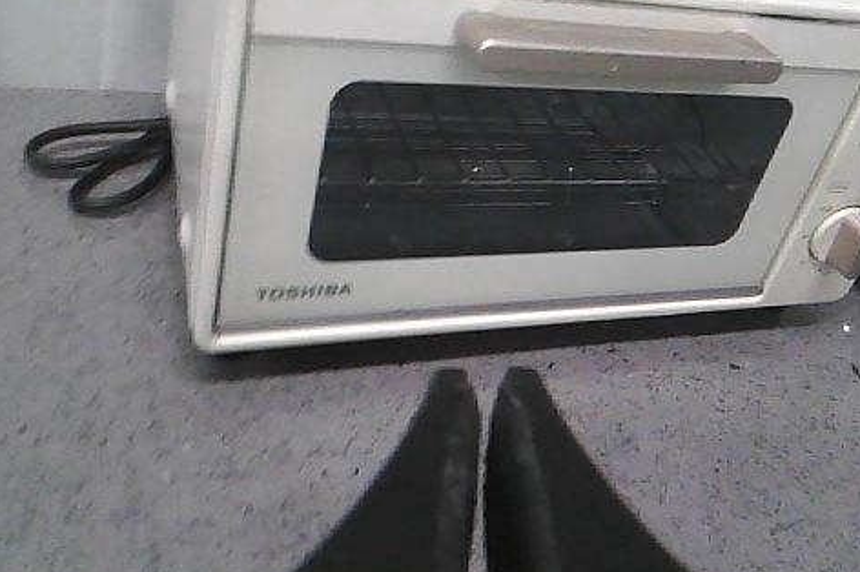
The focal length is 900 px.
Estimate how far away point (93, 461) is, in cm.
35.4
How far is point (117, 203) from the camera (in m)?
0.48
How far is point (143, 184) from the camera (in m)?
0.49
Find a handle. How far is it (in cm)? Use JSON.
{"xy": [616, 48], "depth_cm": 33.9}
